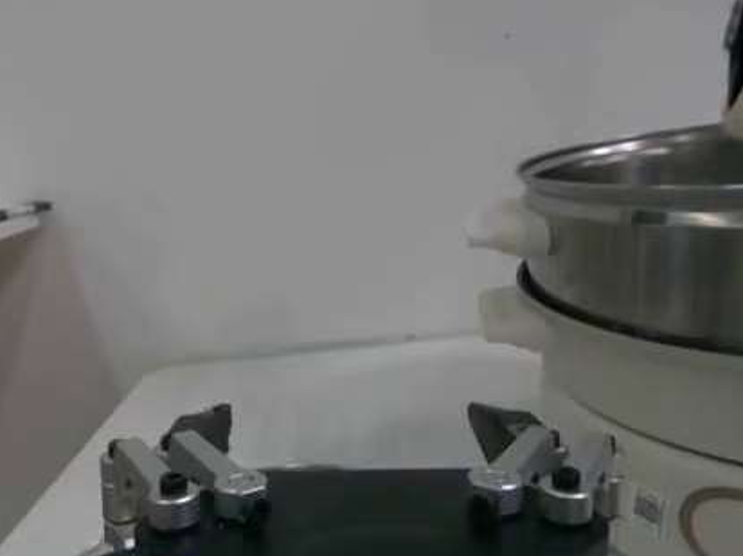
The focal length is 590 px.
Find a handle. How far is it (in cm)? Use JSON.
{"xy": [504, 227], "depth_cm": 34.1}
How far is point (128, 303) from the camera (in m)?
0.73
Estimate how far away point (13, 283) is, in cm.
74.3
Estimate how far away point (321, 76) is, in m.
0.64
